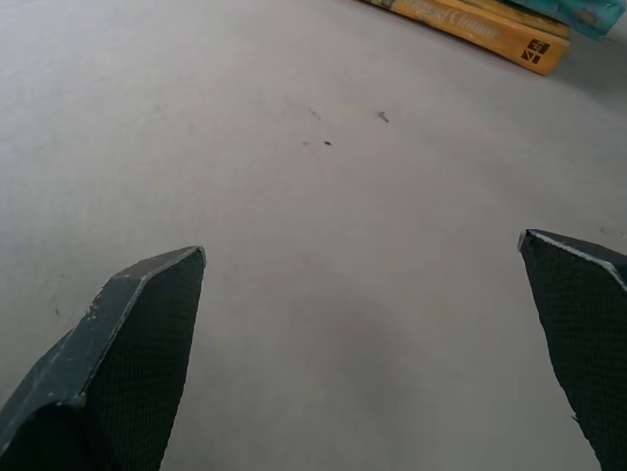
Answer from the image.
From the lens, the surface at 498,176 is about 20.7 centimetres away.
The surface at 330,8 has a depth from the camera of 28.4 centimetres.
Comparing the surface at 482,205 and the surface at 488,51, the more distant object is the surface at 488,51.
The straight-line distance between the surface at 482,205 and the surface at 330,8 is 17.1 centimetres.
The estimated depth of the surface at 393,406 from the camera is 12.4 centimetres.
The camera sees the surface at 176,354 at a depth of 8.3 centimetres.
